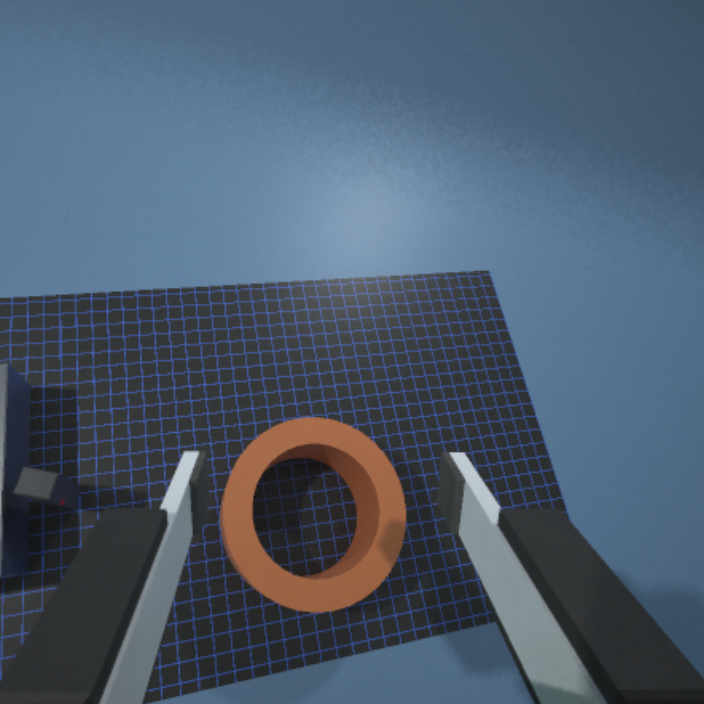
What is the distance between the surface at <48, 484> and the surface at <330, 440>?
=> 16 centimetres
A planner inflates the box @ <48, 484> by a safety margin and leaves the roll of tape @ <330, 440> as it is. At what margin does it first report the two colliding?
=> 9 centimetres
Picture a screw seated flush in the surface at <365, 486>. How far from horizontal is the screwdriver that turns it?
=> 1°
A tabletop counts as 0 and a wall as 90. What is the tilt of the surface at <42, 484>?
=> 1°
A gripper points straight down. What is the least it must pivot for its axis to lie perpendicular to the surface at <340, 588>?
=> 0°
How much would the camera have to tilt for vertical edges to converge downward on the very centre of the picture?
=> 27°
